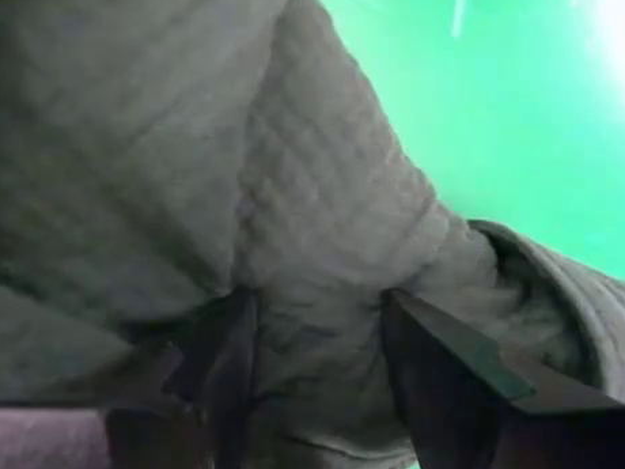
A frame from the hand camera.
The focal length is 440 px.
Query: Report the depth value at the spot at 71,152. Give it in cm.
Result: 8.0cm.
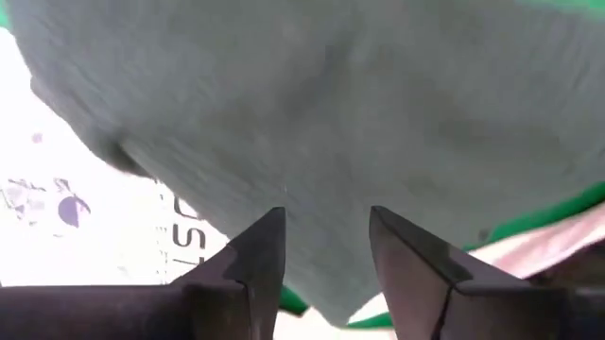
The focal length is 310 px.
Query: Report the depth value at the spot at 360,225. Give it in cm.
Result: 21.8cm.
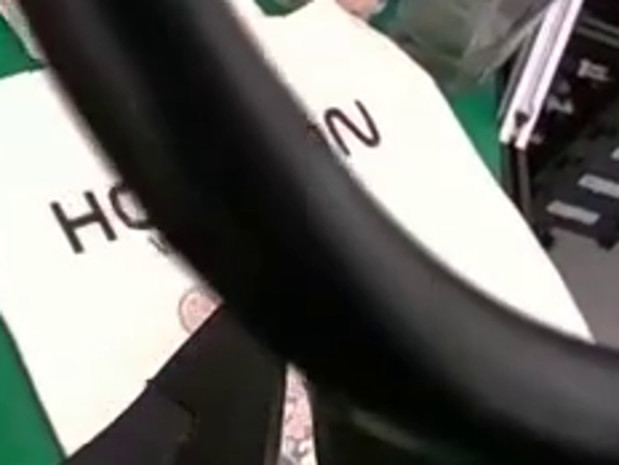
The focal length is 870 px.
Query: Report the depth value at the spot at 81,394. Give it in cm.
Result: 37.9cm.
